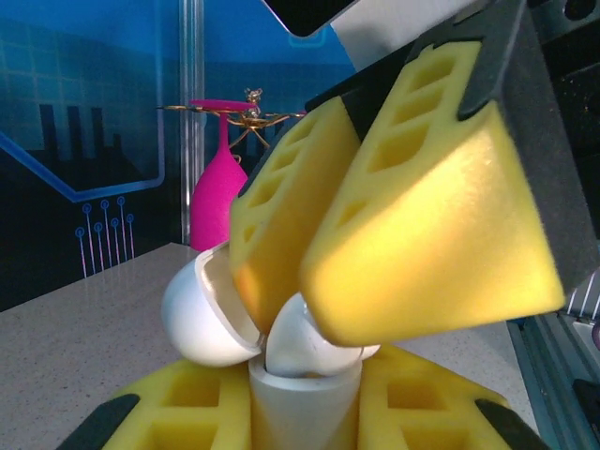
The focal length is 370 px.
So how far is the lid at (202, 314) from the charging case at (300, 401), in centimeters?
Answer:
2.1 centimeters.
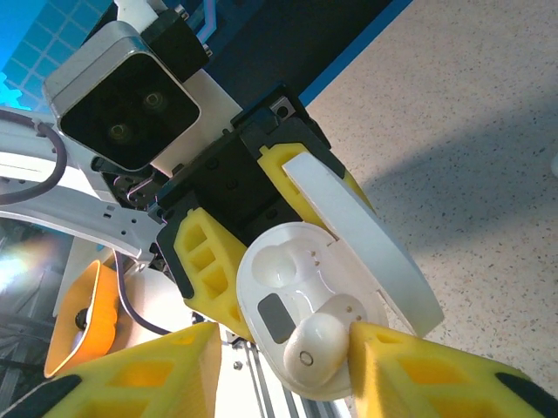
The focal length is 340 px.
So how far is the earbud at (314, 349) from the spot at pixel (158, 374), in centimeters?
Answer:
3.8 centimeters.
